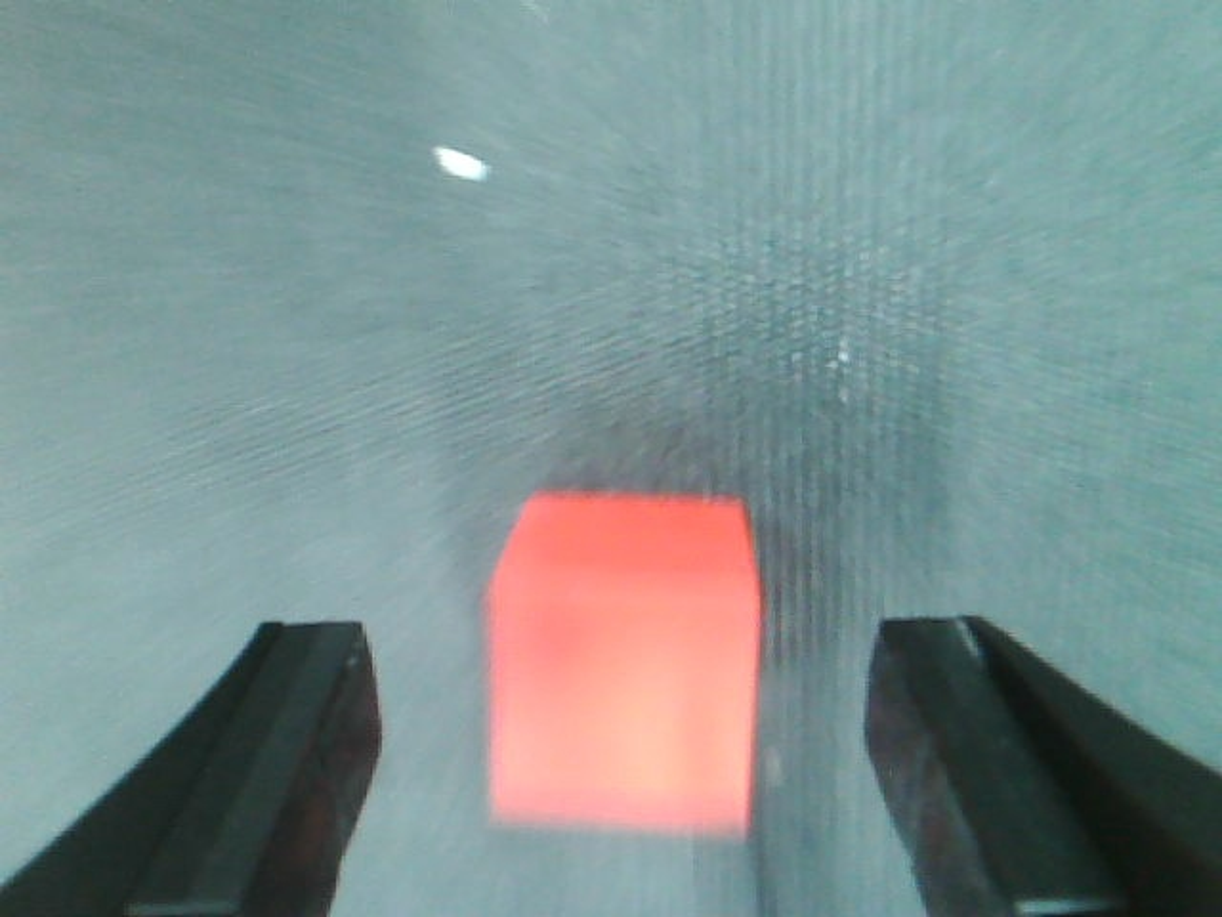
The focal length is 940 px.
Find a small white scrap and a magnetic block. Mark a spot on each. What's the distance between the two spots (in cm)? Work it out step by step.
Small white scrap: at (455, 163), depth ≈ 14.9 cm
Magnetic block: at (625, 593), depth ≈ 14.1 cm
Gap across the image ≈ 7.2 cm
Depth gap = 14.9 - 14.1 = 0.8 cm
Distance = √(gap across the image² + depth gap²) = √(7.2² + 0.8²) = 7.2 cm
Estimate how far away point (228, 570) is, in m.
0.175
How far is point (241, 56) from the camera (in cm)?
15.0
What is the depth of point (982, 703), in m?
0.094
